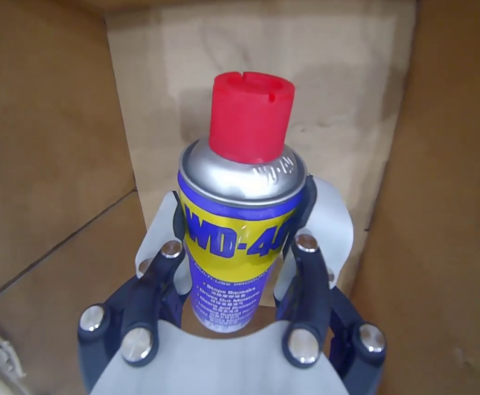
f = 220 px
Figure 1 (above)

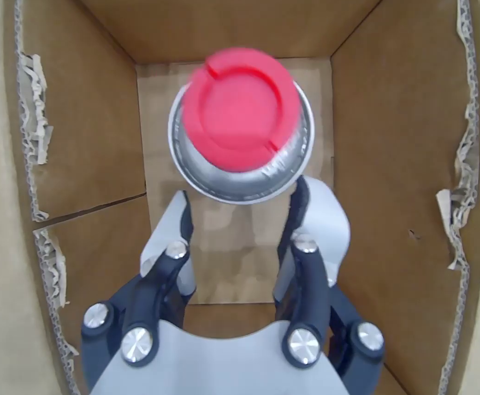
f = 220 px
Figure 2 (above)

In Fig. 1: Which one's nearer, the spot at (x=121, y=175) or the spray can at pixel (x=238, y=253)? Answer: The spray can at pixel (x=238, y=253).
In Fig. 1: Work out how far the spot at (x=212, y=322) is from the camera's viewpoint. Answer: 6 inches.
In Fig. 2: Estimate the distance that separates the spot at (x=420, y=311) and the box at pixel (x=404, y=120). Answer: 5 inches.
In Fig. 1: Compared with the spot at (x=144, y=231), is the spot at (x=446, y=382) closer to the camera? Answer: Yes.
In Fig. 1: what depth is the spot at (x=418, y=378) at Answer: 5 inches.
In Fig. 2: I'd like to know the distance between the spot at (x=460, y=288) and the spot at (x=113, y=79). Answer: 11 inches.
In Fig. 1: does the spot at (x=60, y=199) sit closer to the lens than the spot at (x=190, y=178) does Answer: No.
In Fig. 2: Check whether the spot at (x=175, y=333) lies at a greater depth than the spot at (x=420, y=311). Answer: No.
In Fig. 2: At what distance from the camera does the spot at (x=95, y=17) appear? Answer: 6 inches.
